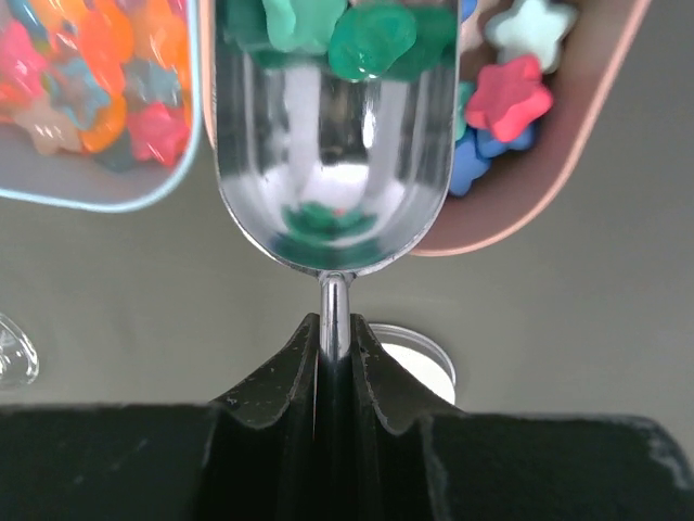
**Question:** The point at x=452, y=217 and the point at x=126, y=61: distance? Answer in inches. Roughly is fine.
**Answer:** 4 inches.

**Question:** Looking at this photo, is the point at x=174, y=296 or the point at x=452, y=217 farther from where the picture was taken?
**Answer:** The point at x=174, y=296.

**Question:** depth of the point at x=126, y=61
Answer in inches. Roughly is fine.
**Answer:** 5 inches.

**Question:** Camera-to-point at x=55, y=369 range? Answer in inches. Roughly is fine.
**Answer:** 10 inches.

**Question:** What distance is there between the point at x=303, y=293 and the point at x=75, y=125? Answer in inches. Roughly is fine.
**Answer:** 4 inches.

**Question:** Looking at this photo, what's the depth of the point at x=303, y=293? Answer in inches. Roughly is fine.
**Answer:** 8 inches.

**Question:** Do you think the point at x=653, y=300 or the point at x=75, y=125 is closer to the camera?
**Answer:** The point at x=75, y=125.

